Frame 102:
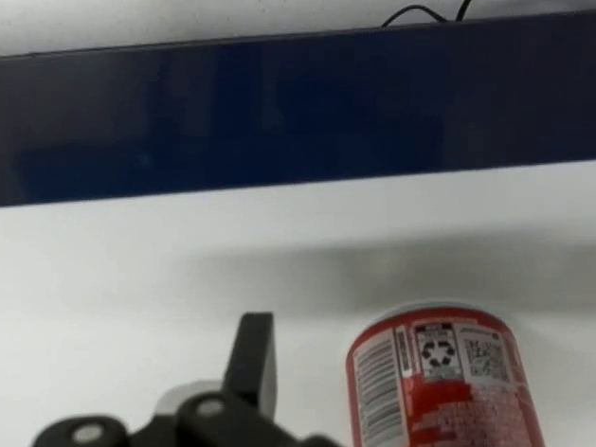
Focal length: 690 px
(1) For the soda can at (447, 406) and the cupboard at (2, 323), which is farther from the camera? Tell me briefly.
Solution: The cupboard, by depth.
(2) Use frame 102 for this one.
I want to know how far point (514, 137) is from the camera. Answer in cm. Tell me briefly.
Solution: That's 18.5 cm.
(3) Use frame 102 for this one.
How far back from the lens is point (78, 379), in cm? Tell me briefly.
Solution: About 23.6 cm from the camera.
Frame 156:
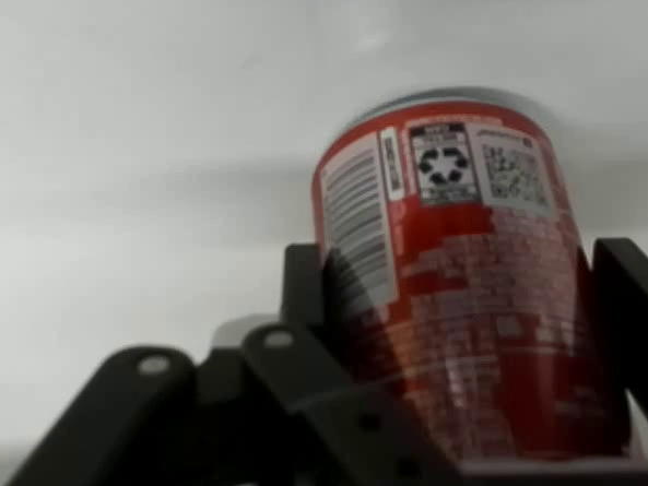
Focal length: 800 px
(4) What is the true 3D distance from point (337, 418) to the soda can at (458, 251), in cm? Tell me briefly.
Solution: They're about 5.8 cm apart.
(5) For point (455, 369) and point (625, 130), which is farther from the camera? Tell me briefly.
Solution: Point (625, 130) is more distant.
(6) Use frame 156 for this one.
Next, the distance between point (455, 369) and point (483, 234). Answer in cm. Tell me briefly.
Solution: I get 2.7 cm.
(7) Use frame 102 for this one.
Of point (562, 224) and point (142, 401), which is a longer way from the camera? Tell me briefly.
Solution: Point (142, 401) is more distant.
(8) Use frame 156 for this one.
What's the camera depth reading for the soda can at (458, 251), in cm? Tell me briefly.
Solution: The camera is 14.6 cm from the soda can at (458, 251).
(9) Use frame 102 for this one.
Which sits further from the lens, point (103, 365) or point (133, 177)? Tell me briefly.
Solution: The more distant is point (103, 365).
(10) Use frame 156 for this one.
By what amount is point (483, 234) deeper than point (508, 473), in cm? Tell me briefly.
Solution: Point (483, 234) is 5.1 cm farther back.
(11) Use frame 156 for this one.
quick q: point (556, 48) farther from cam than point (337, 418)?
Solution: yes
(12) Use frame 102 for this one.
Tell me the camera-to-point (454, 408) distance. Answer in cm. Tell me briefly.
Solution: That's 18.6 cm.
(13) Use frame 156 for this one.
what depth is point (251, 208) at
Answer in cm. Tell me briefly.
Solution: 19.9 cm.
